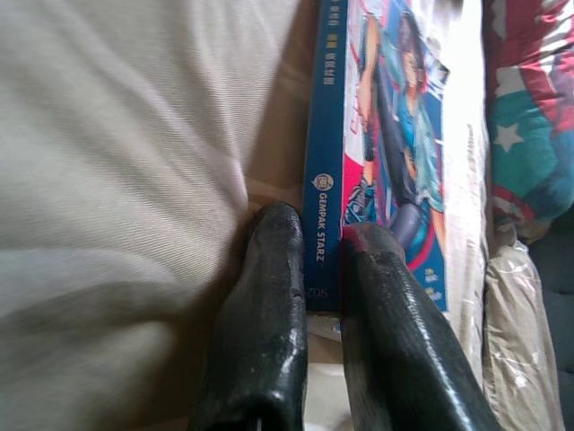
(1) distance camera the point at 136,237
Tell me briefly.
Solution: Close to 7.0 cm.
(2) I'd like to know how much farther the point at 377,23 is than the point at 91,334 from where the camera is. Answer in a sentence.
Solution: My estimate is 9.8 cm.
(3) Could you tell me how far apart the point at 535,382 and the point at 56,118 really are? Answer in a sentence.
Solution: It comes to 100.7 cm.
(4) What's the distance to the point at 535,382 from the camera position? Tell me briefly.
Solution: Roughly 78.3 cm.
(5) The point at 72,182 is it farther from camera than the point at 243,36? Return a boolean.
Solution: False
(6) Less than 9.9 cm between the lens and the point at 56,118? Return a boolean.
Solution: True
